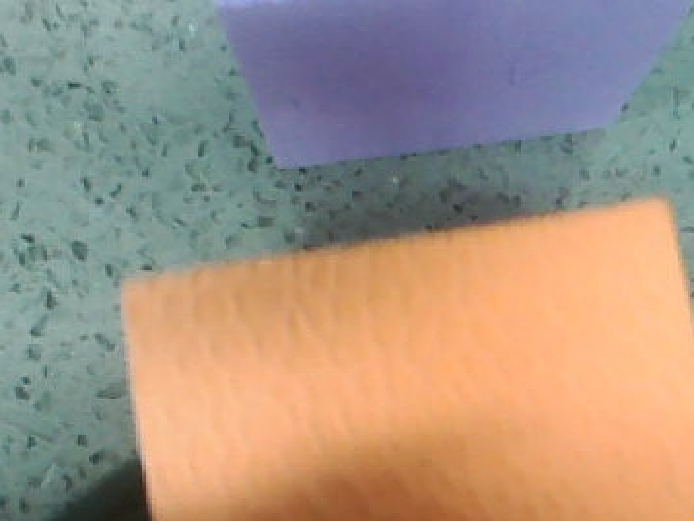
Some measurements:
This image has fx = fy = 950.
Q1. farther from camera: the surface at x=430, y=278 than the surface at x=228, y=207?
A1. No

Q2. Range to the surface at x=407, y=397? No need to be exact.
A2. 10cm

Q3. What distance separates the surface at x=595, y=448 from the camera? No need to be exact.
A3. 9cm

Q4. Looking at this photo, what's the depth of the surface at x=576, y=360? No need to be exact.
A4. 10cm

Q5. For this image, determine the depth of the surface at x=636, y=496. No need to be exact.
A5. 9cm

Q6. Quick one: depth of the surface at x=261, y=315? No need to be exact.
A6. 10cm

